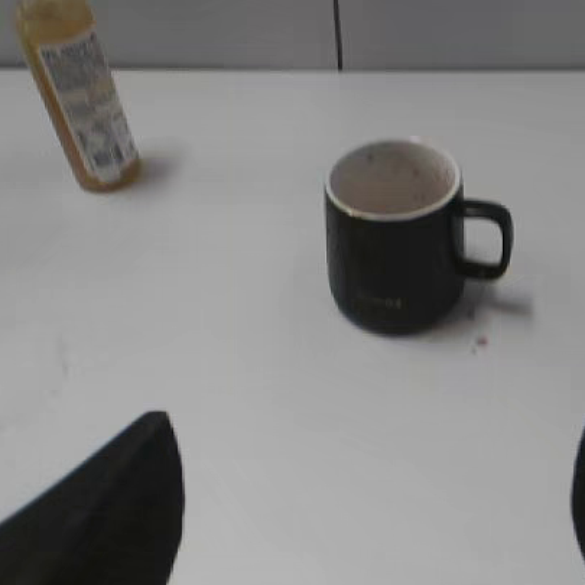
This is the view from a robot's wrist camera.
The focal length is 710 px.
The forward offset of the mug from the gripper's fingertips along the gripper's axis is 274 millimeters.
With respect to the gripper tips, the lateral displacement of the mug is 10 millimeters right.
